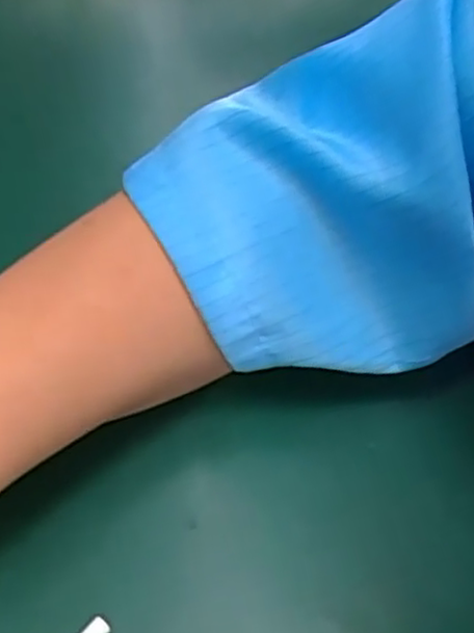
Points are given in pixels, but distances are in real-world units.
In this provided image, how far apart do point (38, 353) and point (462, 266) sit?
13.3cm

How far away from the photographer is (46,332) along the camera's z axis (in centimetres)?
21.5

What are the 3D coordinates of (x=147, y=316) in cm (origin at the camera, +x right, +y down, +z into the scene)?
(-2.7, 0.0, 22.4)

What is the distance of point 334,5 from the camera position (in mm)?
616

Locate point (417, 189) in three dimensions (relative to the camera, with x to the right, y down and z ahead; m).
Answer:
(0.056, -0.039, 0.217)

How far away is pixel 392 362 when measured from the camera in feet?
0.839

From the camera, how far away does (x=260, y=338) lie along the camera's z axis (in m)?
0.242

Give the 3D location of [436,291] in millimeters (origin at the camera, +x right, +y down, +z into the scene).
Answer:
(66, -9, 236)

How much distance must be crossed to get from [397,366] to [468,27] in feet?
0.379

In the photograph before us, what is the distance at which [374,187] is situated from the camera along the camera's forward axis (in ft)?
0.728

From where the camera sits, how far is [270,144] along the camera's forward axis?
0.240 meters

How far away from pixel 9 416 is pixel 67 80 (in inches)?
18.47

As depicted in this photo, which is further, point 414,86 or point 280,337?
point 280,337

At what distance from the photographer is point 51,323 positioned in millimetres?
216

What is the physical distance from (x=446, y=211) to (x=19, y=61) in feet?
1.523

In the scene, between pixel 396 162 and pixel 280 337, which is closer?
pixel 396 162

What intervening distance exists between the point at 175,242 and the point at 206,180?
25mm

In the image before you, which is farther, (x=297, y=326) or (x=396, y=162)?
(x=297, y=326)

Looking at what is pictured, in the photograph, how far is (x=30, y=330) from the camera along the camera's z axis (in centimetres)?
21.6

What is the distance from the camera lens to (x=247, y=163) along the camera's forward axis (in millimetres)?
245

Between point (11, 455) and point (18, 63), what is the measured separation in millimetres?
455
